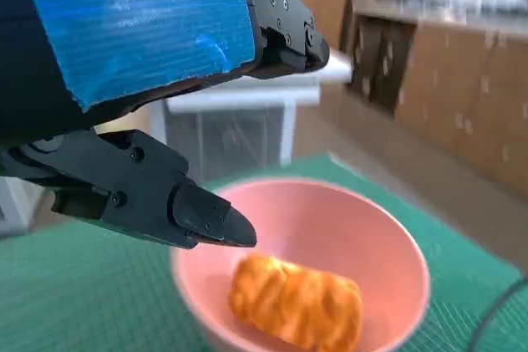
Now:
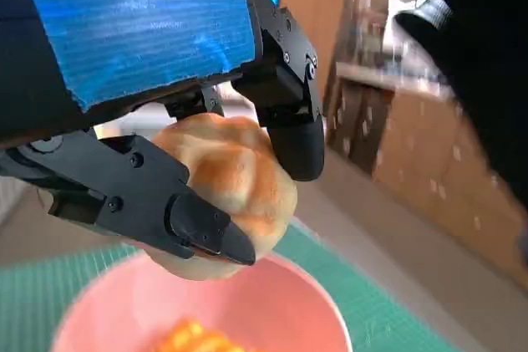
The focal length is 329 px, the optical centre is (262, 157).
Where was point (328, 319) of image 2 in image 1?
[397, 235]
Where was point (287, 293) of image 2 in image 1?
[354, 217]
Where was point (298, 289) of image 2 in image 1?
[365, 213]
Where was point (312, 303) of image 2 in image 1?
[379, 224]
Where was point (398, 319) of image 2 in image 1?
[447, 239]
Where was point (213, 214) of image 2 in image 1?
on the gripper
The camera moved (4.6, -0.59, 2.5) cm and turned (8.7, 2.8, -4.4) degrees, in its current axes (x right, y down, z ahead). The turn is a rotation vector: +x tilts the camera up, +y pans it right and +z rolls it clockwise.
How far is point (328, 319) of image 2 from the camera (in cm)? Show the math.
In image 1: (397, 235)
Lens distortion: small
Corrected for the turn = (397, 235) rotated by (-8.7, -2.8, 4.4) degrees = (376, 298)
Disparity in x = 376 − 328 = 48 px
Pixels from centre = 376 − 262 = 114 px
Depth = (focal length × move right − pixels from centre × move ahead) / disparity = (329 × 4.6 − 114 × 2.5) / 48 = (1513.4 − 285) / 48 = 1228.4 / 48 = 25.6 cm
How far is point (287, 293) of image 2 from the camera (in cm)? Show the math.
In image 1: (354, 217)
Lens distortion: small
Corrected for the turn = (354, 217) rotated by (-8.7, -2.8, 4.4) degrees = (333, 276)
Disparity in x = 333 − 287 = 46 px
Pixels from centre = 333 − 262 = 71 px
Depth = (focal length × move right − pixels from centre × move ahead) / disparity = (329 × 4.6 − 71 × 2.5) / 46 = (1513.4 − 177.5) / 46 = 1335.9 / 46 = 29.0 cm
